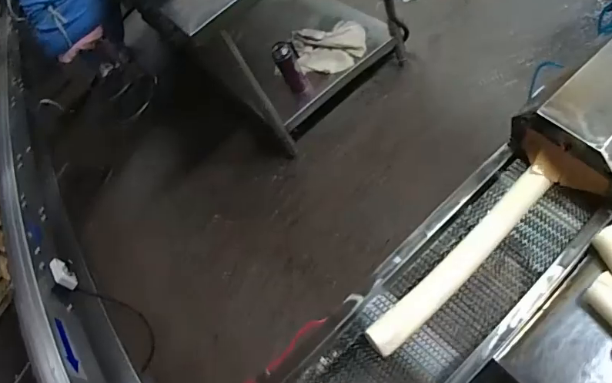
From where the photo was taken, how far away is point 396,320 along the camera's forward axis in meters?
0.618

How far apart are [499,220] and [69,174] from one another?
244.4 centimetres

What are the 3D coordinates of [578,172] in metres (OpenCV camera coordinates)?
(0.391, -0.033, 0.605)

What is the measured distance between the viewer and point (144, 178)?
2.235m

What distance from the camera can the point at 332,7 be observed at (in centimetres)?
205.5

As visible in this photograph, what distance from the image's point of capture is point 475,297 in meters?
0.634

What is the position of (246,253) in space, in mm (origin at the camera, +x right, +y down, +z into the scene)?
(-223, 223, 1749)

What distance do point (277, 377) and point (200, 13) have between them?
3.389ft

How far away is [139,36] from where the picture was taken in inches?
92.27

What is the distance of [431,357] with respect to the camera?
0.615 metres

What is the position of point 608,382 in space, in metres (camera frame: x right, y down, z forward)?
(0.387, 0.254, 0.493)

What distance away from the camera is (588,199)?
64.8cm

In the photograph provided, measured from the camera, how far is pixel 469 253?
65.3 centimetres

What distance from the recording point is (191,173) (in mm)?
2138
